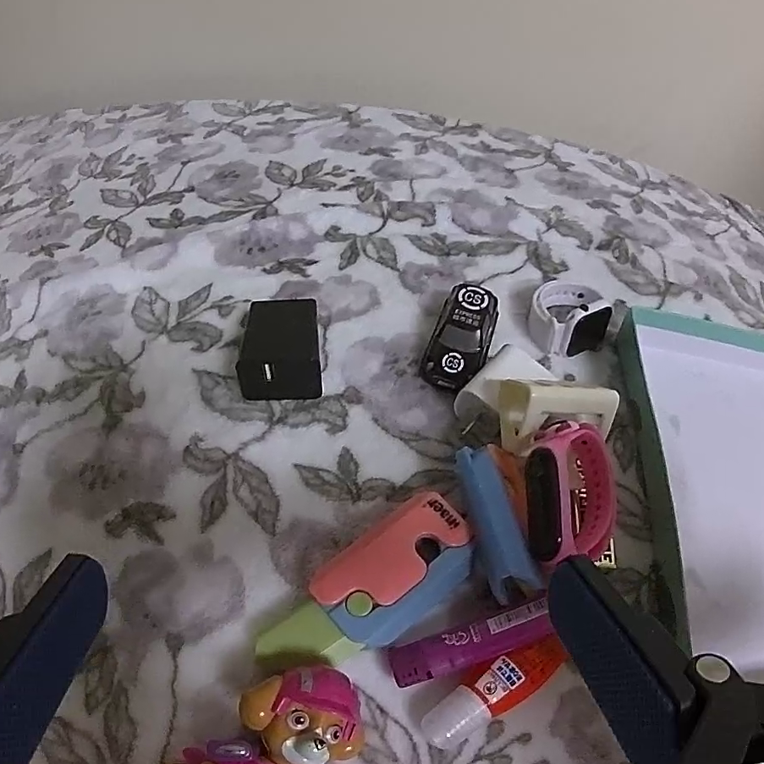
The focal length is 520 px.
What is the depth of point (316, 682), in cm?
16.4
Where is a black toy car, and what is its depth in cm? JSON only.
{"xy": [456, 349], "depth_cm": 27.3}
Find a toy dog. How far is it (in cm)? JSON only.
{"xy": [306, 711], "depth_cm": 16.0}
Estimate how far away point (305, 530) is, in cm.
23.3
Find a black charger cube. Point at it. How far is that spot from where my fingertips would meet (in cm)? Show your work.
Where the fingertips would meet: pixel (324, 545), depth ≈ 13.1 cm
Black charger cube: pixel (277, 357), depth ≈ 25.5 cm
Ahead = object depth − fingertip depth = 25.5 − 13.1 = 12.4 cm
Right of the fingertips ≈ -2.3 cm
Down from the fingertips ≈ -6.1 cm
Total distance = √(ahead² + right² + down²) = √(12.4² + (-2.3)² + (-6.1)²) = 14.0 cm
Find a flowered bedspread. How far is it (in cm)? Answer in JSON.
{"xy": [5, 383], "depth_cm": 28.6}
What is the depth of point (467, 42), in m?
0.44
